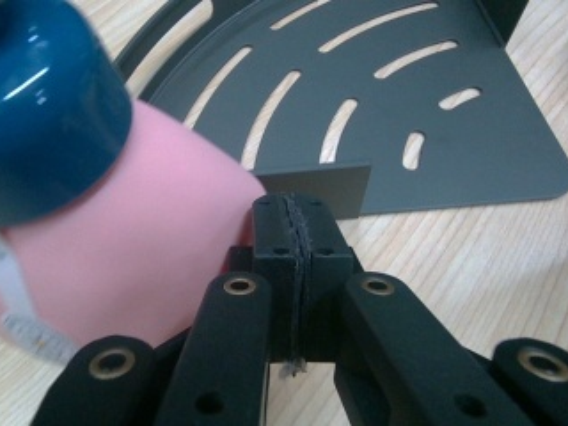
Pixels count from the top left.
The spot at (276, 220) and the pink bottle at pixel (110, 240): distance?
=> approx. 39 mm
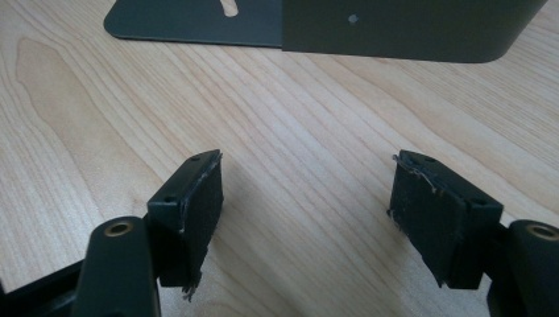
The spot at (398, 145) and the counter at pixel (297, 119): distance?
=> approx. 44 mm
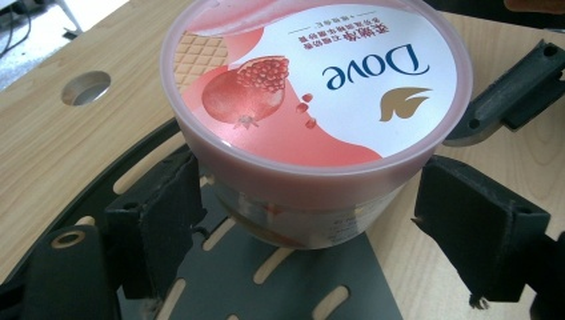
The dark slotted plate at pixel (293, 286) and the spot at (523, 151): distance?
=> approx. 190 mm
